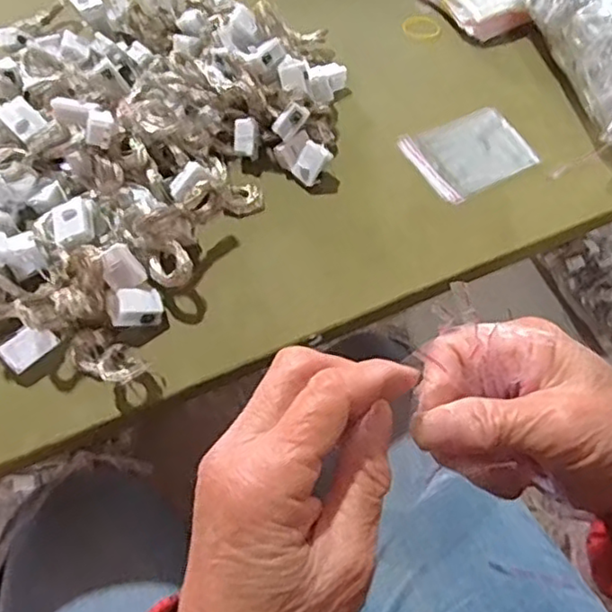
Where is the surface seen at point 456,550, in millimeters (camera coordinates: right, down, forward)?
(98, 154, 412)

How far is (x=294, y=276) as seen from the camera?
0.416 m

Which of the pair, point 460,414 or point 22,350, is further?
point 22,350

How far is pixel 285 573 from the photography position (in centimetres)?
19.7

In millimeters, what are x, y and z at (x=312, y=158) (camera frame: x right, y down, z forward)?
(6, -103, 438)

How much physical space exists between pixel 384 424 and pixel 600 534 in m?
0.134

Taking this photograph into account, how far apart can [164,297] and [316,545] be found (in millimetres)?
232

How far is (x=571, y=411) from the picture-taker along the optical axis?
0.230 m

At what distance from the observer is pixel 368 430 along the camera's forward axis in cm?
23.3

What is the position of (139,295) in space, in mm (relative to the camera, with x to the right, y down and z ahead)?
(-94, -8, 386)

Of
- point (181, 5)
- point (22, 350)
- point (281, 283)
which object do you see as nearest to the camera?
point (22, 350)

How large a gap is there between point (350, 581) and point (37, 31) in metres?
0.507

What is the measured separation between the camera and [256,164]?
0.463 m

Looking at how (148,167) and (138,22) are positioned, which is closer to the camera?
(148,167)

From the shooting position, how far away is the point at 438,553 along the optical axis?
1.359 feet

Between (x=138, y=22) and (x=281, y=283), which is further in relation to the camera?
(x=138, y=22)

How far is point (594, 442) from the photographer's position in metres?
0.226

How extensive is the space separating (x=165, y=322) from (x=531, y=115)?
0.327 m

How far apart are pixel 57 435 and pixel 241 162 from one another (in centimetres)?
21.4

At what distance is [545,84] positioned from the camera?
50.9 centimetres

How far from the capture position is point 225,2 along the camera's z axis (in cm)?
54.2

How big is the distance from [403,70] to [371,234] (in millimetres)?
180

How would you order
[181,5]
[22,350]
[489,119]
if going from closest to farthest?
[22,350]
[489,119]
[181,5]
